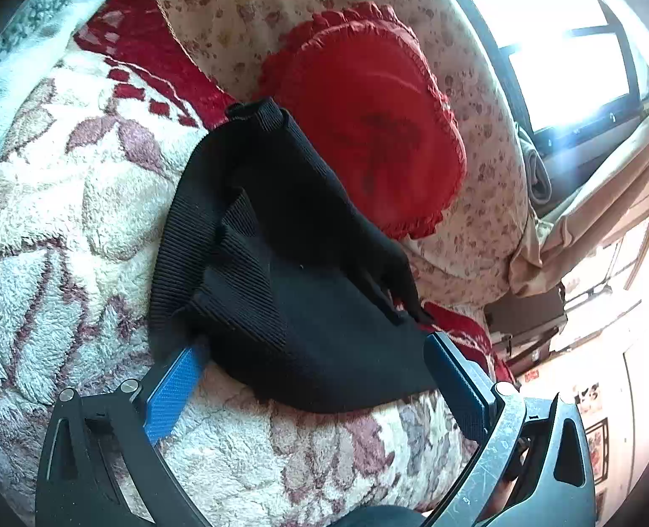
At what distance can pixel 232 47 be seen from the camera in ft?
0.925

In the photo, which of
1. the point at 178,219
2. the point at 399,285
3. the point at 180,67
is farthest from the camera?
the point at 399,285

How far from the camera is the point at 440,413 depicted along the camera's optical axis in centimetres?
39.2

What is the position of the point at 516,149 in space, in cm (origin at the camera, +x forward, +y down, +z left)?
(55.0, -33.2, -56.9)

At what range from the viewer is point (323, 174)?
166 millimetres

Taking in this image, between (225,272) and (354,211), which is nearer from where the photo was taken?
(225,272)

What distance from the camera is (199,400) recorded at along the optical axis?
0.105 m

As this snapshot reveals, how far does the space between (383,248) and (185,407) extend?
0.724ft

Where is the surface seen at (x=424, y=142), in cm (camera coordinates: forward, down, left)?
(34.4, -18.3, -15.4)

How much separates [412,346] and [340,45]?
1.367 ft

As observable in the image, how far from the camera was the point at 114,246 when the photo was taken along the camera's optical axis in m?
0.096

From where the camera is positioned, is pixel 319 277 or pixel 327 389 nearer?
pixel 327 389

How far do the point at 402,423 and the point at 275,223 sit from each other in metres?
0.272

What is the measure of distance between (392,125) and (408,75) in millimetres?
83

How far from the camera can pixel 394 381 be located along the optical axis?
24.5 cm

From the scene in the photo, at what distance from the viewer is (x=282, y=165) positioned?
15.0cm

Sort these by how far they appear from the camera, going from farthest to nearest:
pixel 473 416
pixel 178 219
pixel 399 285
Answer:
pixel 399 285 → pixel 178 219 → pixel 473 416

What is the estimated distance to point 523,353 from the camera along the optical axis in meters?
1.002

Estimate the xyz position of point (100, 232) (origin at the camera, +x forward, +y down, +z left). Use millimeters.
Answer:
(91, -15, 109)

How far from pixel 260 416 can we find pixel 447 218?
644mm

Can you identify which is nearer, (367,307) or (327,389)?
(327,389)

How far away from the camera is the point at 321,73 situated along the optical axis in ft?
0.867

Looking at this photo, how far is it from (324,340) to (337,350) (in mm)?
16
